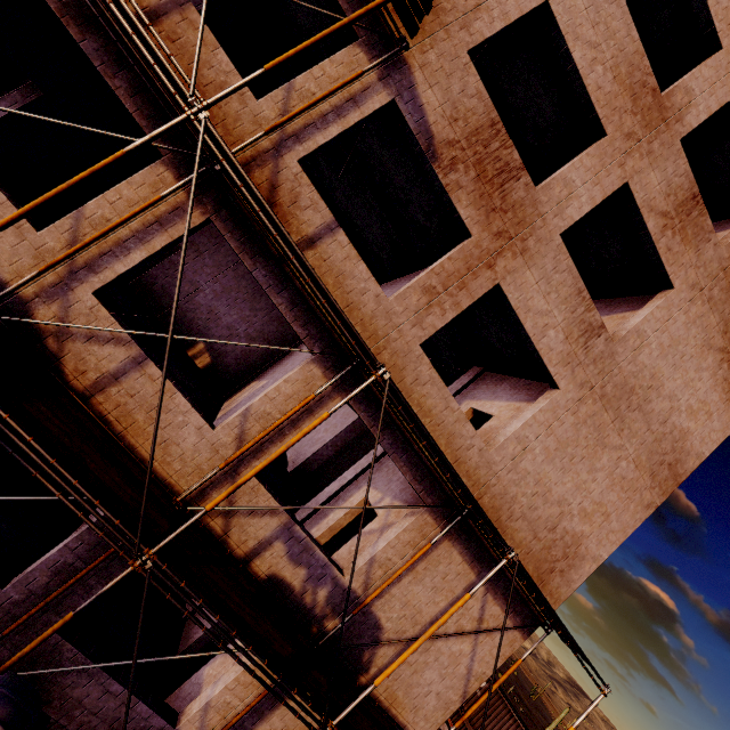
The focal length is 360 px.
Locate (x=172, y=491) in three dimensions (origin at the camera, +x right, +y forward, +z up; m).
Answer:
(-3.35, 6.36, -2.20)

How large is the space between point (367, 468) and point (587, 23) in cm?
1192

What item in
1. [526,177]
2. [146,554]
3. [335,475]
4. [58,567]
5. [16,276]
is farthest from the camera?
[335,475]

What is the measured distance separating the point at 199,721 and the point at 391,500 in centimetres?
560

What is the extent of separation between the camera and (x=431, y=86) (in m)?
6.86

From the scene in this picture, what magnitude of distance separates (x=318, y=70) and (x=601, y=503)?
36.5 feet

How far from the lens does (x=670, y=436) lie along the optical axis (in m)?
9.37

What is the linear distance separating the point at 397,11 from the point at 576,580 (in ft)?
41.2

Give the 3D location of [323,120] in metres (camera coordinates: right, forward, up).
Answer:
(-0.73, 6.41, 4.30)

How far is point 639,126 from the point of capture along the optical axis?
26.8ft

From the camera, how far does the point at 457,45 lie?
692 centimetres

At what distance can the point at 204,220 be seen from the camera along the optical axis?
240 inches

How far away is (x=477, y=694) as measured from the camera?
21922 mm

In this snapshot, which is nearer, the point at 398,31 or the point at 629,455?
the point at 398,31

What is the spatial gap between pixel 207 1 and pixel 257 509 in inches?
285

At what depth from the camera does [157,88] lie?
18.2 ft

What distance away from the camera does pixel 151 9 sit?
5.60 metres

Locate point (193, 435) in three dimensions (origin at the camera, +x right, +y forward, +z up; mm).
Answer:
(-2991, 6359, -1222)

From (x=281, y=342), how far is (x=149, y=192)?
876 cm

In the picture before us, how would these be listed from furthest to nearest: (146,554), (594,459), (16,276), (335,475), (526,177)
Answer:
(335,475), (594,459), (526,177), (16,276), (146,554)

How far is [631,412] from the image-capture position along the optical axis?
895cm

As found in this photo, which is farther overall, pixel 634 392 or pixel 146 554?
pixel 634 392

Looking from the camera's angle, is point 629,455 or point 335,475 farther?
point 335,475
